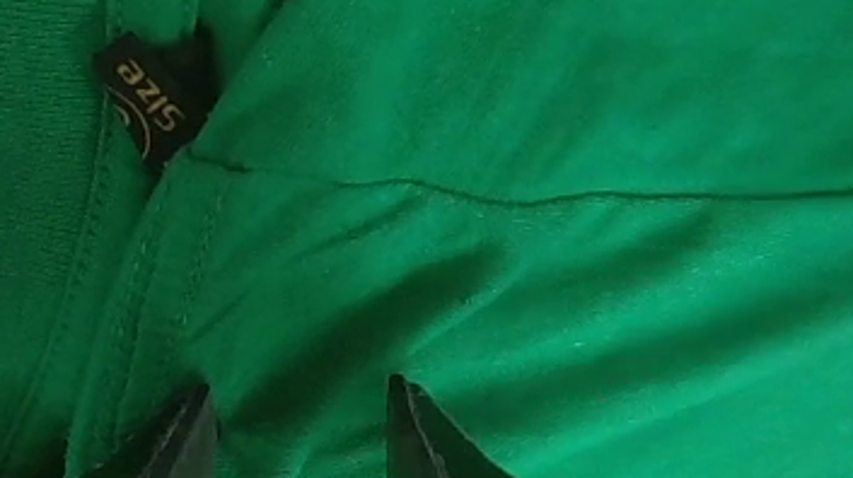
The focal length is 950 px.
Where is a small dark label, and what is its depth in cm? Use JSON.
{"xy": [163, 95], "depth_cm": 11.8}
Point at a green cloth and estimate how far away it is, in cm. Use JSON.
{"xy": [636, 129], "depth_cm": 14.3}
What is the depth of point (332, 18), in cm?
11.8
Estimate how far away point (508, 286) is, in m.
0.148
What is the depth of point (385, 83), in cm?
12.4
